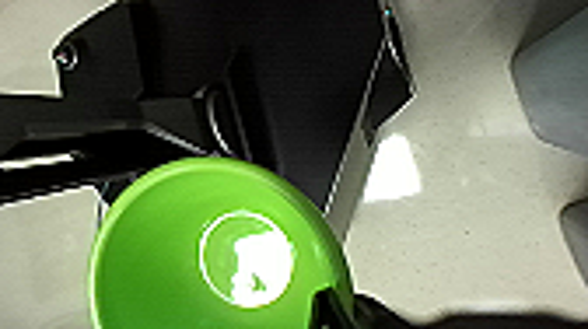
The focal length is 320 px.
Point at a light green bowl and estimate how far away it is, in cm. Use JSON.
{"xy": [218, 257], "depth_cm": 18.2}
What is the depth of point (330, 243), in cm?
15.8
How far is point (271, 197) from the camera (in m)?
0.172
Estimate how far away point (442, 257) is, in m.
0.726
